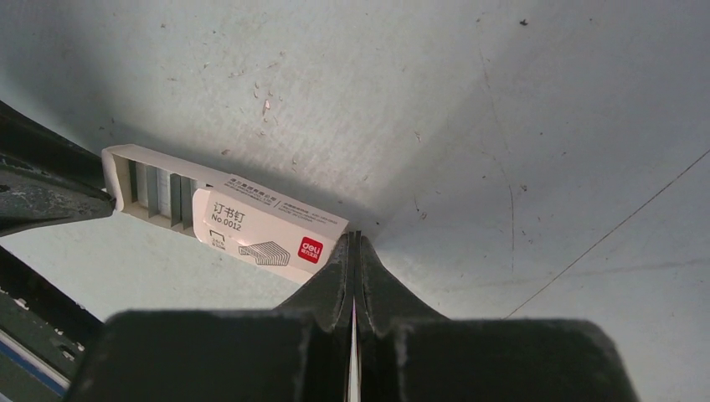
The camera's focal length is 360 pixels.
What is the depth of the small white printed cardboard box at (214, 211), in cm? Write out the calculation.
Real span ≈ 3.1 cm
Edge pixels: (202, 242), (230, 174)
Span in the image = √((230 - 202)² + (242 - 174)²) = 74 px
Distance = focal length · real span / span in the image = 360 · 3.1 / 74 = 15.1 cm
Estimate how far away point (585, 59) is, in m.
0.108
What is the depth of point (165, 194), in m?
0.157
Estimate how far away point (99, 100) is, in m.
0.161
